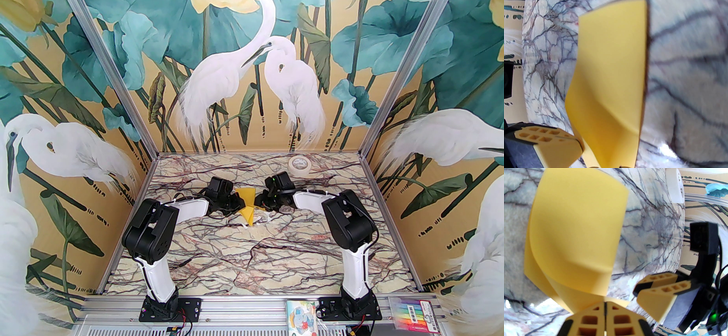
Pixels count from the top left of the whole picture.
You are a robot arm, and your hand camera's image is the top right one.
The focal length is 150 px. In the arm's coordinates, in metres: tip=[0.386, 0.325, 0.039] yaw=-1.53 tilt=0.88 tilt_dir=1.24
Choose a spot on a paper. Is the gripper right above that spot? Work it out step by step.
Paper: pixel (613, 80)
Going straight down, the gripper lands at: (647, 141)
Error right in the image ≈ -0.038 m
Error up in the image ≈ 0.045 m
Image right, in the arm's axes = (cos(yaw), sin(yaw)) = (cos(-1.53), sin(-1.53)) = (0.041, -0.999)
Image up, in the arm's axes = (-sin(yaw), cos(yaw)) = (0.999, 0.041)
Move = error right · image right + error up · image up = -0.038 · (0.041, -0.999) + 0.045 · (0.999, 0.041) = (0.043, 0.040) m
Target = tip + move = (0.386, 0.325) + (0.043, 0.040) = (0.429, 0.365) m
Length of the move = √(0.043² + 0.040²) = 0.059 m
Lined up (within 0.02 m)? 0.059 ≥ 0.02, so no
